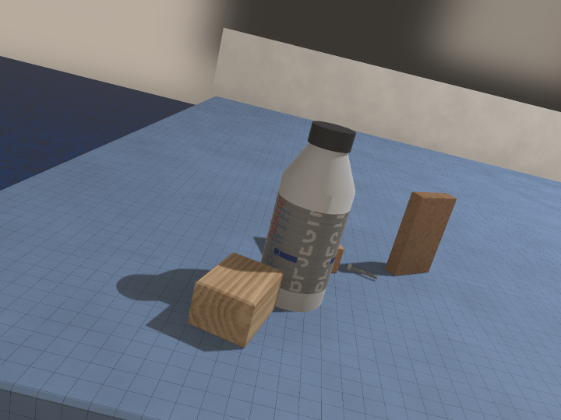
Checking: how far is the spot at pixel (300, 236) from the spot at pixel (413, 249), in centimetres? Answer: 15.5 cm.
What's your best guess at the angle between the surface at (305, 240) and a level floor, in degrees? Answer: 90 deg.
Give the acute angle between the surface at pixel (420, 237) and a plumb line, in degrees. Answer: 0 deg.
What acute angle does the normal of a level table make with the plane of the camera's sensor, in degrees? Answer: 20 deg.
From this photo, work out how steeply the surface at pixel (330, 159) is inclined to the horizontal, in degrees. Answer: 63 deg.
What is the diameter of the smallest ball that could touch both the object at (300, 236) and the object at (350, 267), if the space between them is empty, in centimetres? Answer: 5.3 cm.
